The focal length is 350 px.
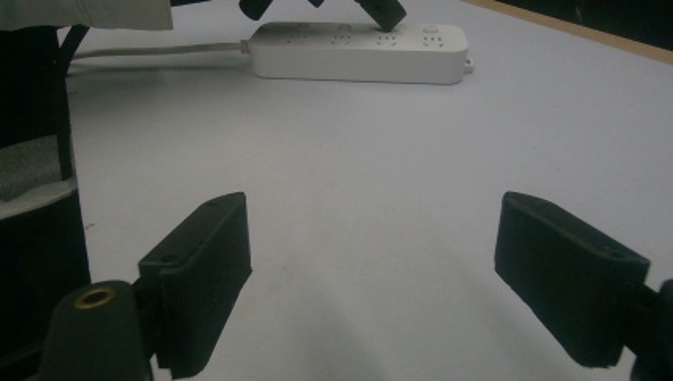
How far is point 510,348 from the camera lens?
0.148 metres

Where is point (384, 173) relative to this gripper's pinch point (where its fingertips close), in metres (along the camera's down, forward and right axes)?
(-0.017, 0.118, 0.024)

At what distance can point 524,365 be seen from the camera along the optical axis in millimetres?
143

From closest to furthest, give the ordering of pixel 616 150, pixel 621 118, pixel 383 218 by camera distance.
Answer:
pixel 383 218, pixel 616 150, pixel 621 118

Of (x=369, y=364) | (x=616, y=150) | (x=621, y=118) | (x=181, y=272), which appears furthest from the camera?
(x=621, y=118)

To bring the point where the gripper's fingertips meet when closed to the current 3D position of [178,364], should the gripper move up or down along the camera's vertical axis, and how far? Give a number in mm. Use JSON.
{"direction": "down", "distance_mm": 28}

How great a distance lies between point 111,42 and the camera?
0.404 meters

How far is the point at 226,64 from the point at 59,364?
0.353m

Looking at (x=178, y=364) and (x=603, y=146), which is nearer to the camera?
(x=178, y=364)

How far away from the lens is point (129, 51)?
1.193 ft

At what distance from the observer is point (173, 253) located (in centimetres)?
6.8

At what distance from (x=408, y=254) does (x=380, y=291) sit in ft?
0.089

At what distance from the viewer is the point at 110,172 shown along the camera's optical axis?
23.5 cm

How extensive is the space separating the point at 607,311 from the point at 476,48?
0.368m

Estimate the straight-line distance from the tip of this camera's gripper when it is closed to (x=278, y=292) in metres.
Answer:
0.080

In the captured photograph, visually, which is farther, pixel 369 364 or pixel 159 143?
pixel 159 143

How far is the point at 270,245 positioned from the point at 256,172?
0.063m

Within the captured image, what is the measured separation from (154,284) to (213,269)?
0.50 inches

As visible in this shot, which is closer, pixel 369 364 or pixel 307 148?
pixel 369 364

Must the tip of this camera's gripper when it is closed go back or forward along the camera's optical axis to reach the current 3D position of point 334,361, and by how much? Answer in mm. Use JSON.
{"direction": "forward", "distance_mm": 33}

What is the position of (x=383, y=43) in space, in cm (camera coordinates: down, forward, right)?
(-13.2, 31.0, 4.3)

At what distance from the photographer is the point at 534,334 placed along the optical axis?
15.2 cm

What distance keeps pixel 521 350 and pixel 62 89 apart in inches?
16.31

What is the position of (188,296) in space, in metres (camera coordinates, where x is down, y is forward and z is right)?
(0.020, 0.065, -0.028)

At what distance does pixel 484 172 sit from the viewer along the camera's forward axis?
0.229 metres

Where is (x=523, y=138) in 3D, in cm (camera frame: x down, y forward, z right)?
(-3.8, 25.5, 13.9)

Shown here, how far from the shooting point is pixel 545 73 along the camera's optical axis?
1.086 feet
